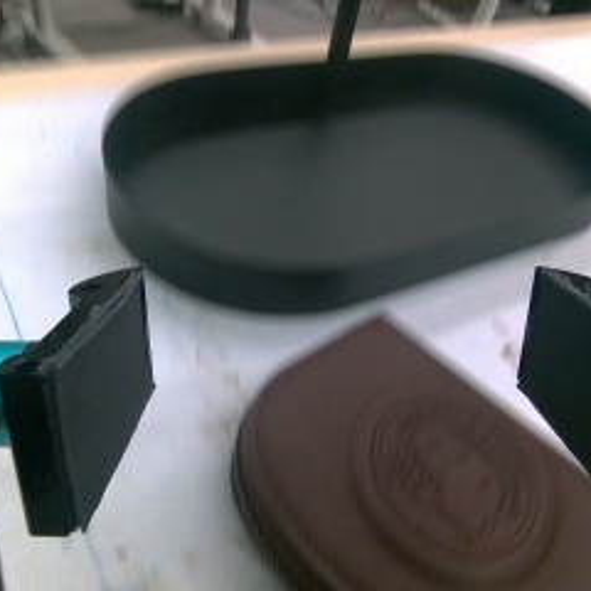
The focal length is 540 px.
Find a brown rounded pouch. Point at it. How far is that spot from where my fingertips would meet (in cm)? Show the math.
Where the fingertips would meet: at (333, 331), depth ≈ 11.4 cm
Brown rounded pouch: at (402, 491), depth ≈ 14.4 cm
Forward = object depth − fingertip depth = 14.4 − 11.4 = 3.0 cm
Right of the fingertips ≈ 2.1 cm
Down from the fingertips ≈ 4.5 cm
Distance = √(forward² + right² + down²) = √(3.0² + 2.1² + 4.5²) = 5.8 cm
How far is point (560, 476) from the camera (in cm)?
15.5
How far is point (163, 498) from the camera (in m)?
0.16
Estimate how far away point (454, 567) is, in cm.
13.3
